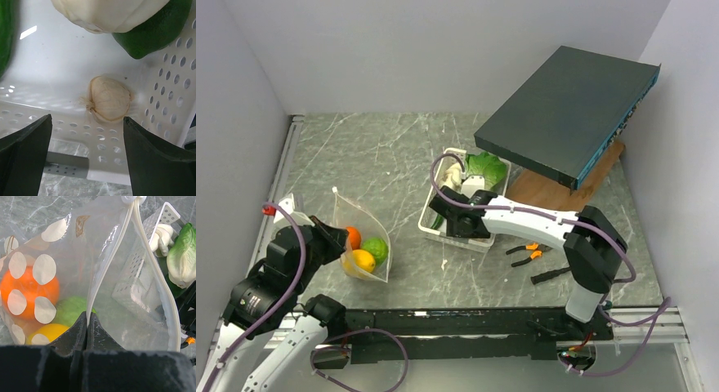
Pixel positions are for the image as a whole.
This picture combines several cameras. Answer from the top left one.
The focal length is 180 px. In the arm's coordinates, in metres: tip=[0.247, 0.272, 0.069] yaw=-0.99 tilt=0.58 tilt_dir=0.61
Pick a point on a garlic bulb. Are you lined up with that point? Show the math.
Garlic bulb: pixel (109, 99)
Going straight down, the gripper lands at: (89, 99)
Error right in the picture ≈ 0.022 m
Error up in the picture ≈ 0.001 m
Picture right, in the arm's axes = (cos(yaw), sin(yaw)) = (cos(-0.99), sin(-0.99)) = (0.549, -0.836)
Picture up, in the arm's axes = (-sin(yaw), cos(yaw)) = (0.836, 0.549)
Move = error right * picture right + error up * picture up = 0.022 * (0.549, -0.836) + 0.001 * (0.836, 0.549) = (0.013, -0.018) m
Target = tip + move = (0.247, 0.272) + (0.013, -0.018) = (0.260, 0.254) m
Distance to move = sqrt(0.013^2 + (-0.018)^2) = 0.022 m
Lined up (within 0.02 m)? 0.022 >= 0.02, so no
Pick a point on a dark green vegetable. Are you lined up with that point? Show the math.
Dark green vegetable: pixel (156, 35)
Going straight down, the gripper lands at: (89, 99)
Error right in the picture ≈ 0.054 m
Error up in the picture ≈ 0.068 m
Picture right, in the arm's axes = (cos(yaw), sin(yaw)) = (cos(-0.99), sin(-0.99)) = (0.549, -0.836)
Picture up, in the arm's axes = (-sin(yaw), cos(yaw)) = (0.836, 0.549)
Move = error right * picture right + error up * picture up = 0.054 * (0.549, -0.836) + 0.068 * (0.836, 0.549) = (0.086, -0.008) m
Target = tip + move = (0.247, 0.272) + (0.086, -0.008) = (0.333, 0.264) m
Distance to move = sqrt(0.086^2 + (-0.008)^2) = 0.086 m
Lined up (within 0.02 m)? 0.086 >= 0.02, so no
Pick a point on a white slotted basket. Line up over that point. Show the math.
White slotted basket: pixel (170, 81)
Going straight down, the gripper lands at: (89, 99)
Error right in the picture ≈ 0.075 m
Error up in the picture ≈ 0.029 m
Picture right, in the arm's axes = (cos(yaw), sin(yaw)) = (cos(-0.99), sin(-0.99)) = (0.549, -0.836)
Picture up, in the arm's axes = (-sin(yaw), cos(yaw)) = (0.836, 0.549)
Move = error right * picture right + error up * picture up = 0.075 * (0.549, -0.836) + 0.029 * (0.836, 0.549) = (0.065, -0.047) m
Target = tip + move = (0.247, 0.272) + (0.065, -0.047) = (0.312, 0.225) m
Distance to move = sqrt(0.065^2 + (-0.047)^2) = 0.080 m
Lined up before the move (within 0.02 m)? 0.080 >= 0.02, so no
